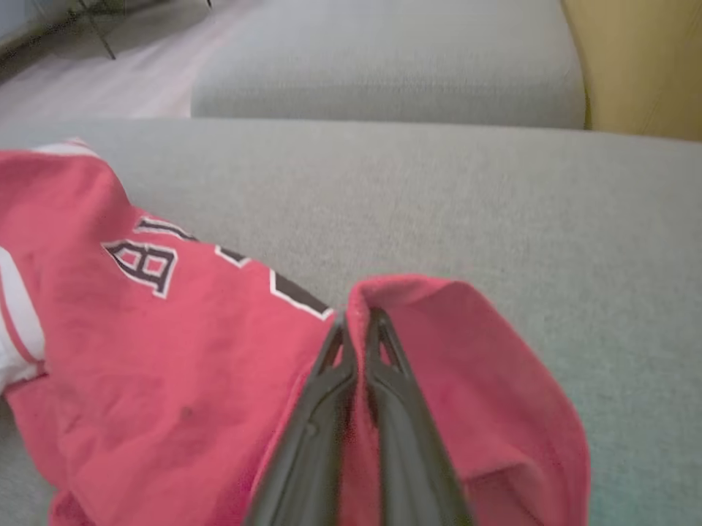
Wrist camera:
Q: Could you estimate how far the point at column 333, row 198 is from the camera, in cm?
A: 25.1 cm
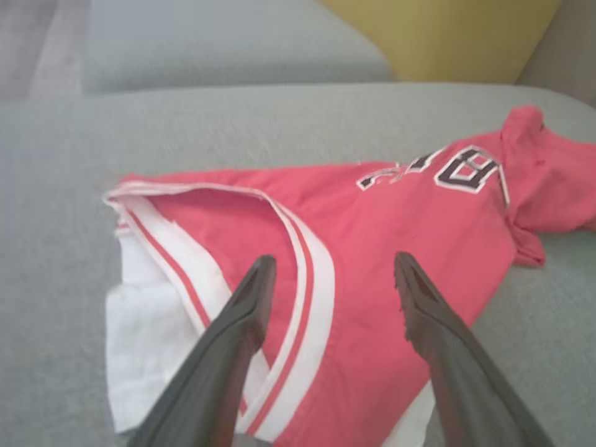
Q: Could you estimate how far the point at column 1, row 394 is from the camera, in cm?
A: 13.5 cm
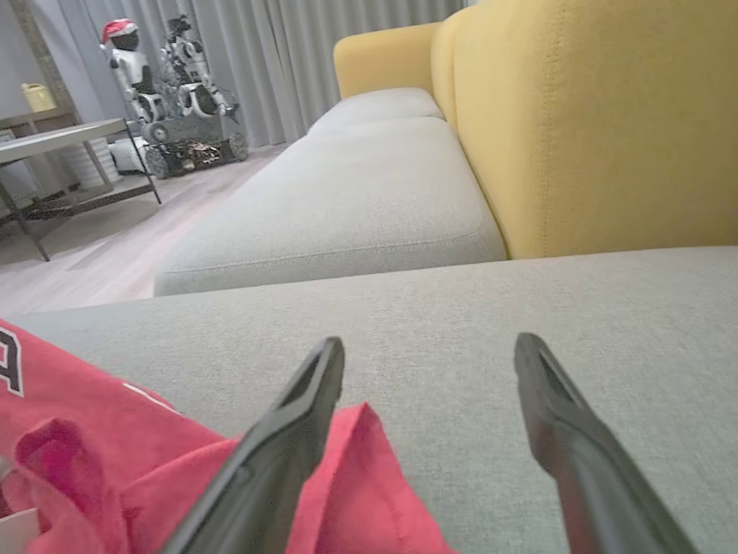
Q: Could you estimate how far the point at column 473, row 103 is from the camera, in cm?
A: 97.4 cm
